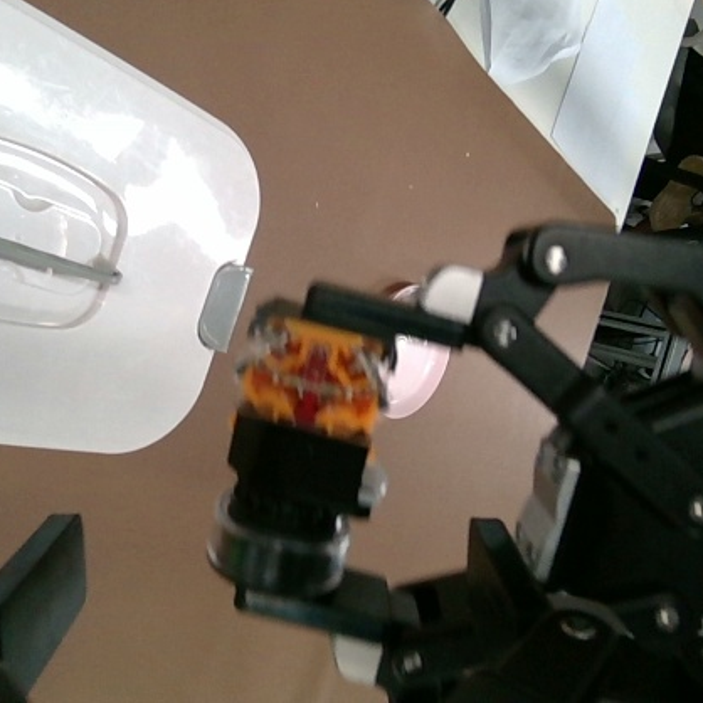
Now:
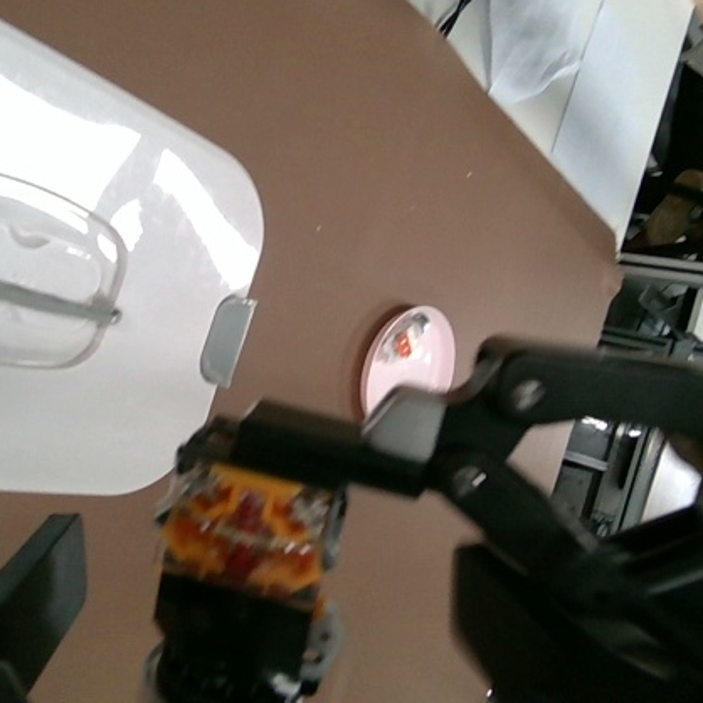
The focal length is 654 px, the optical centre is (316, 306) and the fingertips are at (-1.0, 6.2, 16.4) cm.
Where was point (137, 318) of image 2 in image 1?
[137, 282]
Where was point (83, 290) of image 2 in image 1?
[84, 252]
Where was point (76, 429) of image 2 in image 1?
[79, 387]
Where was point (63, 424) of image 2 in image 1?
[66, 382]
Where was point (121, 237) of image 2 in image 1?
[122, 204]
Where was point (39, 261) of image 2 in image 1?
[42, 224]
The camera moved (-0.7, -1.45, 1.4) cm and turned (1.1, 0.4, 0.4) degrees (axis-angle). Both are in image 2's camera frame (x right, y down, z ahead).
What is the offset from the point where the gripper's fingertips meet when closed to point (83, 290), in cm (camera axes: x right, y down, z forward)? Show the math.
Match in image 1: (84, 252)
Lens distortion: small
Corrected for the turn = (84, 252) rotated by (-1.1, -0.4, -0.4) degrees = (79, 266)
Parallax in y = 266 - 290 = -24 px
Pixels from centre = 266 - 306 = -40 px
Depth = (focal length * move down - pixels from centre * move ahead) / parallax = (654 * (-1.45) - (-40) * 1.4) / (-24) = (-948.3 - (-56)) / (-24) = -892.3 / (-24) = 37.2 cm
Right of the camera = (x - centre x) * depth / focal length = (83 - 316) * 37.2 / 654 = -13.3 cm
Down from the camera = (y - centre y) * depth / focal length = (290 - 306) * 37.2 / 654 = -0.9 cm
Offset = (right, down, depth) - fingertips = (-13.3, -0.9, 37.2) - (-1.0, 6.2, 16.4) = (-12.3, -7.1, 20.8) cm
Between the fingers? no
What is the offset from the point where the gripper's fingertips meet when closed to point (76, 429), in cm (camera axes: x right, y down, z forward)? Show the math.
Match in image 1: (79, 387)
Lens distortion: small
Corrected for the turn = (79, 387) rotated by (-1.1, -0.4, -0.4) degrees = (74, 402)
Parallax in y = 402 - 429 = -27 px
Pixels from centre = 402 - 306 = 96 px
Depth = (focal length * move down - pixels from centre * move ahead) / parallax = (654 * (-1.45) - 96 * 1.4) / (-27) = (-948.3 - 134.4) / (-27) = -1082.7 / (-27) = 40.1 cm
Right of the camera = (x - centre x) * depth / focal length = (76 - 316) * 40.1 / 654 = -14.7 cm
Down from the camera = (y - centre y) * depth / focal length = (429 - 306) * 40.1 / 654 = 7.5 cm
Offset = (right, down, depth) - fingertips = (-14.7, 7.5, 40.1) - (-1.0, 6.2, 16.4) = (-13.7, 1.3, 23.7) cm
Between the fingers? no
